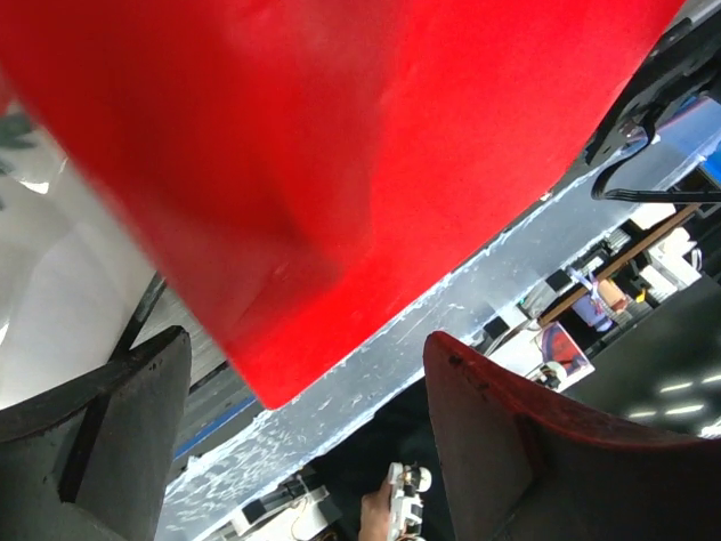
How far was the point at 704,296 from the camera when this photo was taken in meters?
3.55

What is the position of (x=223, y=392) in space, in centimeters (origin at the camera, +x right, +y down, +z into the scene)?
(-6.8, 6.0, 23.8)

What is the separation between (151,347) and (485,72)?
0.400ft

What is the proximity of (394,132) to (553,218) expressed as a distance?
0.31m

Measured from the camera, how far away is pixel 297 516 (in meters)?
0.93

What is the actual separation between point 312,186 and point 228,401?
16.3 cm

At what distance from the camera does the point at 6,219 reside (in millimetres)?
81

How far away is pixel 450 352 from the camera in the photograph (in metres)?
0.12

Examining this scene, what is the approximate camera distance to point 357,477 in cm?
99.3

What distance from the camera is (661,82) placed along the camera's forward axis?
27.0 cm

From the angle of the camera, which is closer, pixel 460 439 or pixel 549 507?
pixel 549 507

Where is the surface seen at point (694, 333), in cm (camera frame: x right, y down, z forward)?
(221.9, 42.4, 349.8)

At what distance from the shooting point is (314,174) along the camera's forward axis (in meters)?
0.13

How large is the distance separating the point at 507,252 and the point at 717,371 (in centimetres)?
380.6

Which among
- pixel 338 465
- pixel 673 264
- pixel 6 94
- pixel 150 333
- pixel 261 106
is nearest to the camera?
pixel 6 94

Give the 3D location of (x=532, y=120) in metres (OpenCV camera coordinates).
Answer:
(0.068, -0.060, 0.203)

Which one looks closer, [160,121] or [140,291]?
[160,121]

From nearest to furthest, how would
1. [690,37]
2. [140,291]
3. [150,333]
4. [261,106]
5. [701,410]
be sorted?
1. [261,106]
2. [140,291]
3. [150,333]
4. [690,37]
5. [701,410]

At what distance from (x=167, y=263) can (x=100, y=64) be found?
0.190 ft

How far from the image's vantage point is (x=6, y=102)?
0.07 meters

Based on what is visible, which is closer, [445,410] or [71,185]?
[71,185]

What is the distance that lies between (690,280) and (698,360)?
1.01 m

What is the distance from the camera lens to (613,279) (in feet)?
9.03
